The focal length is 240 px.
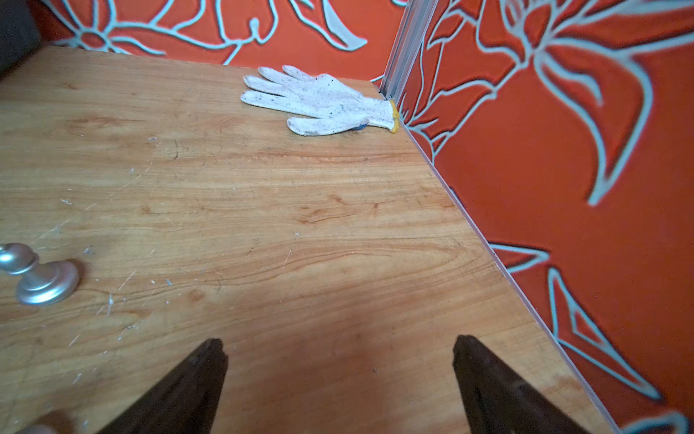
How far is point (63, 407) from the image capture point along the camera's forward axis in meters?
0.119

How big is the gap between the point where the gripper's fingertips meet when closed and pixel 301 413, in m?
0.073

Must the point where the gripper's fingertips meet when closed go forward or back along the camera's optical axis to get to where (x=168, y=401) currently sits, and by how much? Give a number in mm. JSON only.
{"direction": "back", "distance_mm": 29}

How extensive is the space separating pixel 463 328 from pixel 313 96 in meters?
0.325

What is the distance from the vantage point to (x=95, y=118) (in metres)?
0.245

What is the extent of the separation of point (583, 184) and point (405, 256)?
177mm

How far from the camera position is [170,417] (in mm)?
67

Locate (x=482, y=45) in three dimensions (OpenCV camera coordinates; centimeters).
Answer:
(18.2, -19.7, 30.8)

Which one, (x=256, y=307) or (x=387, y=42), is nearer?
(x=256, y=307)

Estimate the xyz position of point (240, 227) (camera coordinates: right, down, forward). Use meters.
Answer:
(-0.083, 0.013, 0.203)

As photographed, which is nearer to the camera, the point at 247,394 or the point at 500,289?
the point at 247,394

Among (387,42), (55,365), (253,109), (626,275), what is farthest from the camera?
(387,42)

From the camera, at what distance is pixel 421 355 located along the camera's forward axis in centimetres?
17.2

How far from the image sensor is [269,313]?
6.56 inches

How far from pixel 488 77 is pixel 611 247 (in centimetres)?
21.4

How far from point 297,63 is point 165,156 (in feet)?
0.941

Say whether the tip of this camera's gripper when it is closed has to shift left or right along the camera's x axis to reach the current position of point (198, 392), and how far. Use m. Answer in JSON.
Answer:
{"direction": "left", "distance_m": 0.047}

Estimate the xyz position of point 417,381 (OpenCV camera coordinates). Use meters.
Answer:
(0.052, 0.105, 0.161)

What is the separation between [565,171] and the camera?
0.780ft

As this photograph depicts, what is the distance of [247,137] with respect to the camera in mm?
278

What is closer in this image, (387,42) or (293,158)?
(293,158)

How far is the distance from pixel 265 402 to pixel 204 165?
0.196 metres

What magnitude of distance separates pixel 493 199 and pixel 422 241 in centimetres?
13.9

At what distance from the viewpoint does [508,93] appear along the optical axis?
0.283 metres

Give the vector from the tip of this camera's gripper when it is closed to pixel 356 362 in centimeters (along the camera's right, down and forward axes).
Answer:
(1.0, 4.2, 6.4)

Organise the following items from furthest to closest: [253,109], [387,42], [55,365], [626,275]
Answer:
[387,42], [253,109], [626,275], [55,365]

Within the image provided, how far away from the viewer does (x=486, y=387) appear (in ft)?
0.256
